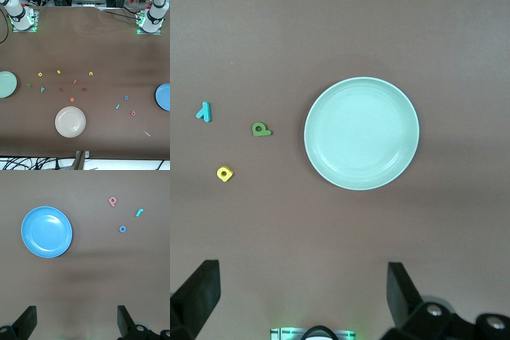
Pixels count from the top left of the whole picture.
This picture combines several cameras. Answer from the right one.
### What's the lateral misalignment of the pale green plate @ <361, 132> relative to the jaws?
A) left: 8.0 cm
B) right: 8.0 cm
B)

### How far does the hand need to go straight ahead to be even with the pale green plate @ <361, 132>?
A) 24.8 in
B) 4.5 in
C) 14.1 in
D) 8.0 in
C)

